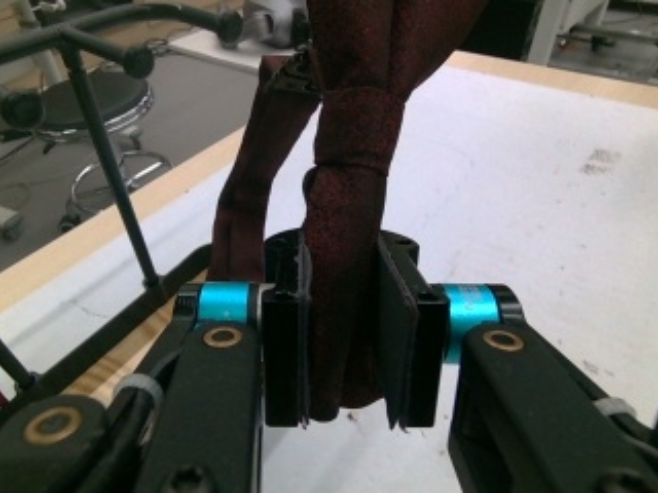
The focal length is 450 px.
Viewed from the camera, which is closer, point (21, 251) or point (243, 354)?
point (243, 354)

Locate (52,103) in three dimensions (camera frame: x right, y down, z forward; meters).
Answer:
(-0.710, -0.367, 1.087)

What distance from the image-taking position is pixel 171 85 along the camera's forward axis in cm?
216.4

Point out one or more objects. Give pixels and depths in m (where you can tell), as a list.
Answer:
- dark red bow tie (352,155)
- black rack (101,134): 0.208 m

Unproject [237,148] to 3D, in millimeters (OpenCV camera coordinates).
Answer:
(-101, -107, 485)

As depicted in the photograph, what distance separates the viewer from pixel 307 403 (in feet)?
0.284

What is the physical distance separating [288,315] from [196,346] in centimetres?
1.7

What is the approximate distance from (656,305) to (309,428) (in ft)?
0.801

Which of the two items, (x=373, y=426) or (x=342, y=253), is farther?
(x=373, y=426)

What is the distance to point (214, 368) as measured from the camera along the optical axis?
0.063 m

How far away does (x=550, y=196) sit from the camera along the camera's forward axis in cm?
39.9

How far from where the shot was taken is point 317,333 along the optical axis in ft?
0.290

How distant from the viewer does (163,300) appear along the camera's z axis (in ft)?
0.964

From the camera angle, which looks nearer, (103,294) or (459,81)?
(103,294)

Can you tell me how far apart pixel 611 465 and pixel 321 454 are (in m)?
0.209

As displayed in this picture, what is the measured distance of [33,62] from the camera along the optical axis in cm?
161.6

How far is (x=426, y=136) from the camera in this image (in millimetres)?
476

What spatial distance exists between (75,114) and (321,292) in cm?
119.2
